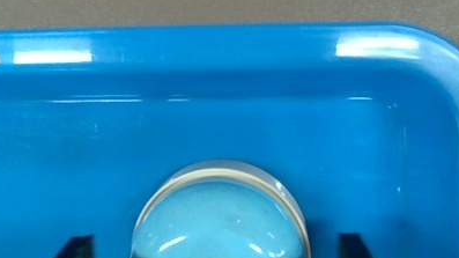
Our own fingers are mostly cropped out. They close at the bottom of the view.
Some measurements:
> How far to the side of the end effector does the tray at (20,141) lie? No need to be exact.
8 centimeters to the left
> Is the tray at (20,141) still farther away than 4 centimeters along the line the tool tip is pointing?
no
